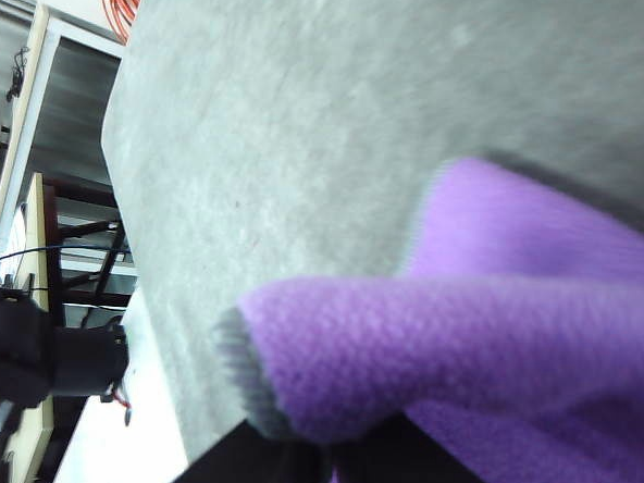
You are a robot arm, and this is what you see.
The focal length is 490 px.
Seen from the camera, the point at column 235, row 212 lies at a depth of 33 cm.
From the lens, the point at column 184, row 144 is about 43 cm away.
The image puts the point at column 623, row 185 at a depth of 14 cm.
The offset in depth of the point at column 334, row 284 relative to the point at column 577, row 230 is -3 cm.
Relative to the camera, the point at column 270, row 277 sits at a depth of 28 cm.
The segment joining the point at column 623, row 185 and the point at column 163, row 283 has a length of 35 cm.
